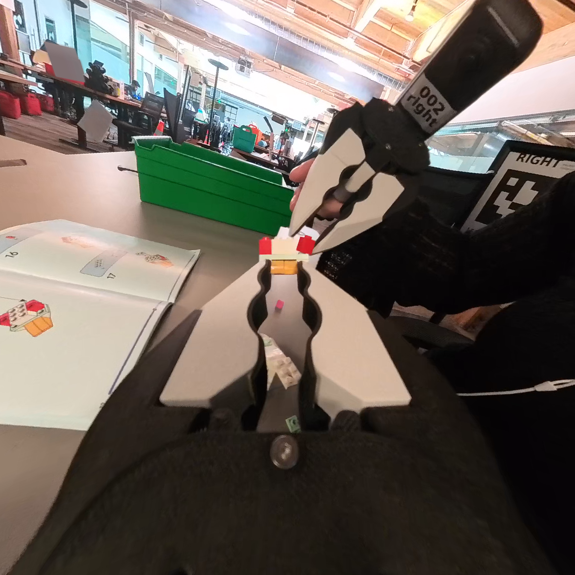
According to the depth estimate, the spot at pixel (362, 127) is 19.4 centimeters from the camera.
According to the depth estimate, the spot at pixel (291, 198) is 46.3 centimeters from the camera.
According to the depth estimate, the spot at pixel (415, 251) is 32.6 centimeters from the camera.
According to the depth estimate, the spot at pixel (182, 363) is 7.3 centimeters from the camera.
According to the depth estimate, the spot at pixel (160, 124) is 302.6 centimeters from the camera.
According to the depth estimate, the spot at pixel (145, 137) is 43.0 centimeters from the camera.
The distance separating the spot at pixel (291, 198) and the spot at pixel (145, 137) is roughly 28.0 centimeters.
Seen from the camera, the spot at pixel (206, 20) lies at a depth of 440.1 centimeters.
